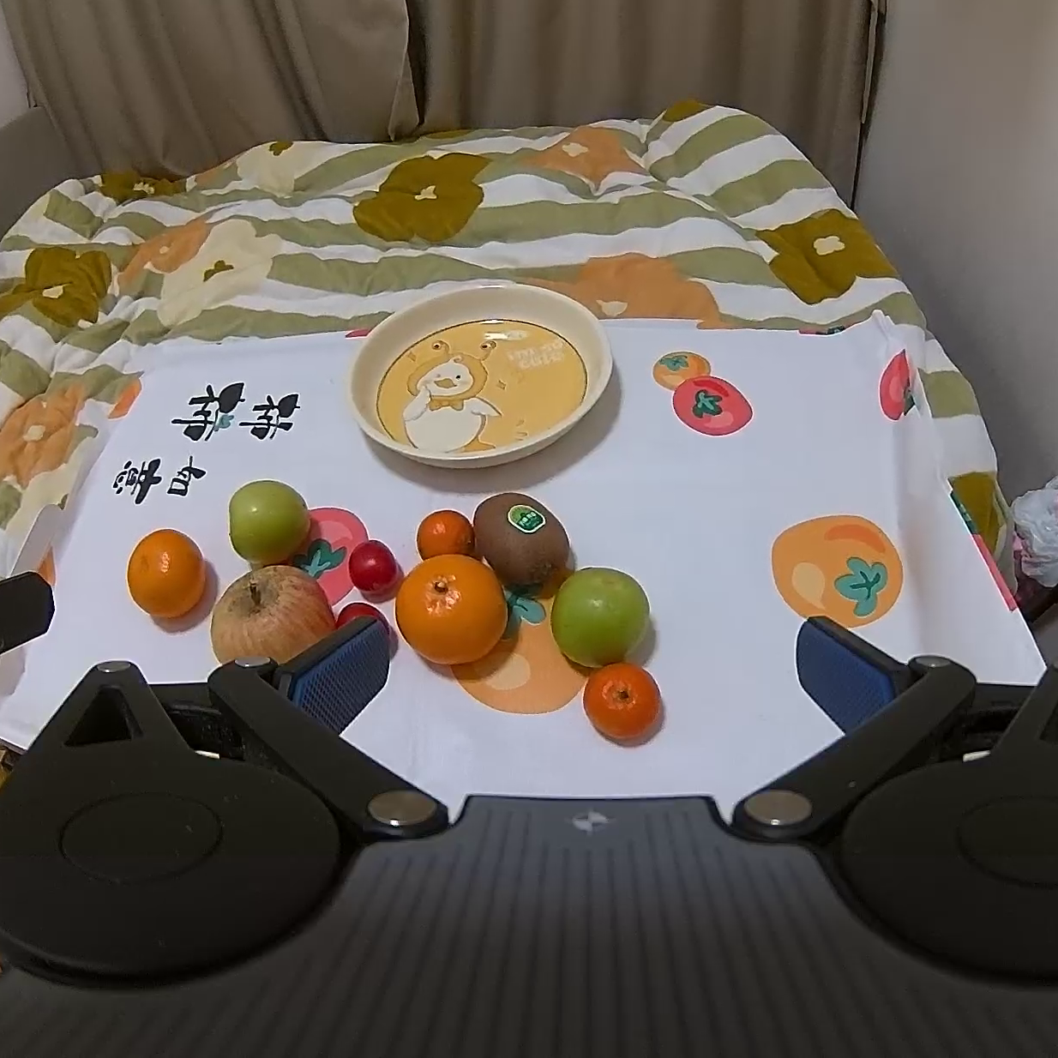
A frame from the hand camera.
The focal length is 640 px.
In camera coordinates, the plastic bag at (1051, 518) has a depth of 70.5 centimetres.
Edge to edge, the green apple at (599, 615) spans 5.1 centimetres.
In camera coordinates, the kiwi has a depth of 35.7 centimetres.
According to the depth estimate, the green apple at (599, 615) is 32.1 centimetres from the camera.
